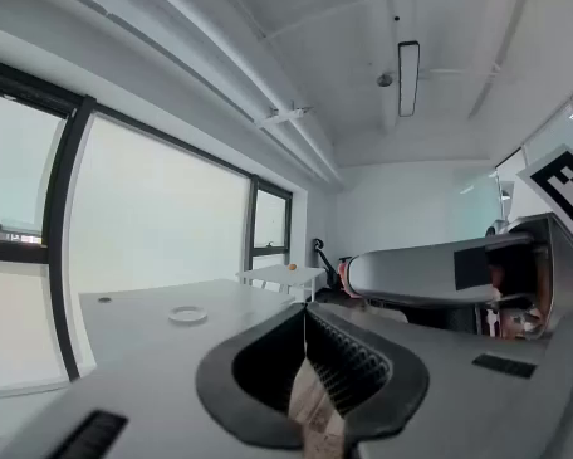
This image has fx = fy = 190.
depth of the point at (454, 161)
Answer:
228 cm
Which one's further back, the point at (425, 47) or the point at (357, 193)?
Answer:
The point at (357, 193)
From where this photo was taken, how far away is the point at (259, 145)?
Answer:
155 cm
